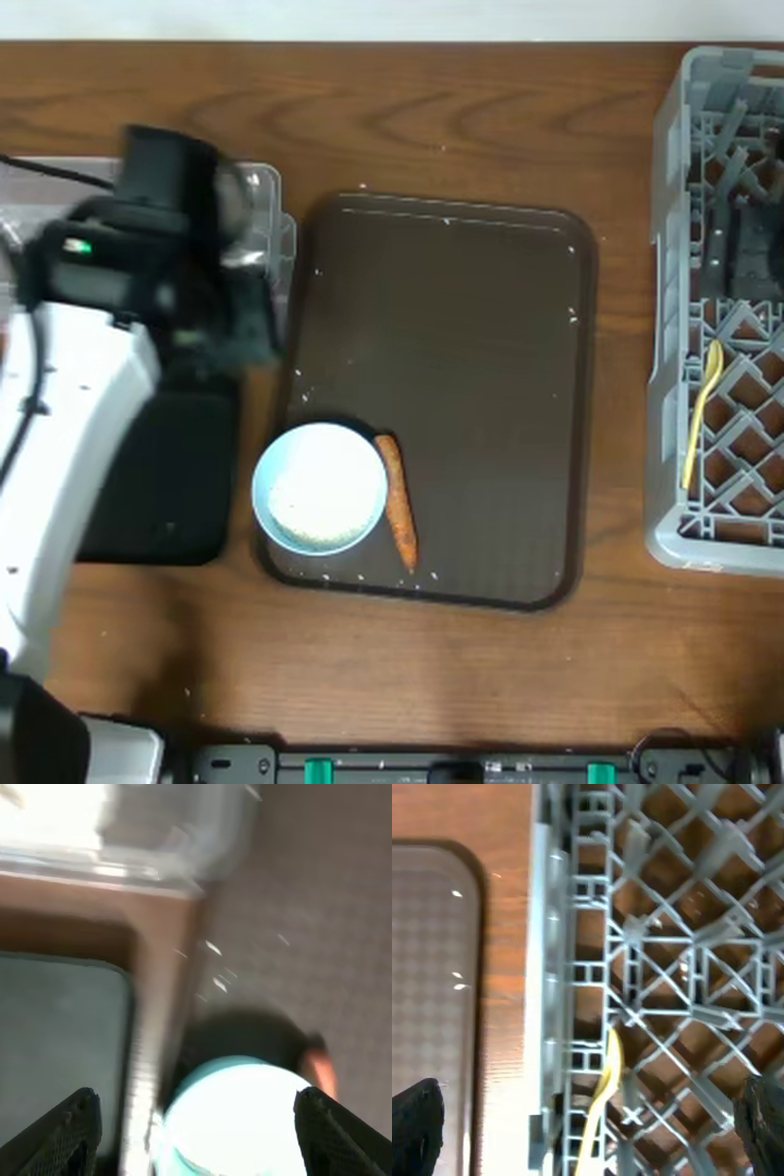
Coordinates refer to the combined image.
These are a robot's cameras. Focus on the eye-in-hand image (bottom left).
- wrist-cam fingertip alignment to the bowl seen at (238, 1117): 3.3 cm to the right; 14.0 cm down
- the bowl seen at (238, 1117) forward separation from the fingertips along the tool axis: 12.5 cm
